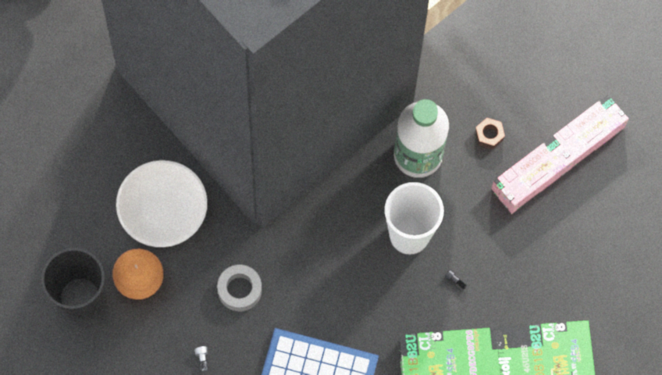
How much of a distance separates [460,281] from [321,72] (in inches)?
17.06

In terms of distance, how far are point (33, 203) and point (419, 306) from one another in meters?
0.494

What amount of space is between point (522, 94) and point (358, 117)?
25.8cm

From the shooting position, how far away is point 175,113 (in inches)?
100.49

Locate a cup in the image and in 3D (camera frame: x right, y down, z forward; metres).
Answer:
(413, 216), at (0.102, 0.036, 2.611)

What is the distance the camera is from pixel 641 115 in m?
2.667

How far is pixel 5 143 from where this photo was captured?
264.1cm

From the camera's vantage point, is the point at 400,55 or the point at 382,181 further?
the point at 382,181

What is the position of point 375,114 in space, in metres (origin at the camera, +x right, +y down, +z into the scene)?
(0.054, -0.089, 2.569)

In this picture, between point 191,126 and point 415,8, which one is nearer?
point 415,8

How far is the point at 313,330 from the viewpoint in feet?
8.444

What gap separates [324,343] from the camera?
255.4cm

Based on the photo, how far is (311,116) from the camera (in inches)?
93.49

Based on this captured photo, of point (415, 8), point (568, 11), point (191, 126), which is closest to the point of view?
point (415, 8)

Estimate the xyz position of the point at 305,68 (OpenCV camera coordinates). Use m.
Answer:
(-0.027, -0.125, 2.215)

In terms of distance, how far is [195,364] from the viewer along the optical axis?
255.8cm

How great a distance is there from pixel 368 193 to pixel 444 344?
0.220 m

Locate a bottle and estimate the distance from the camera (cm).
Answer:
(421,138), 252.1 cm

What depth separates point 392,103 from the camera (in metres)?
2.587
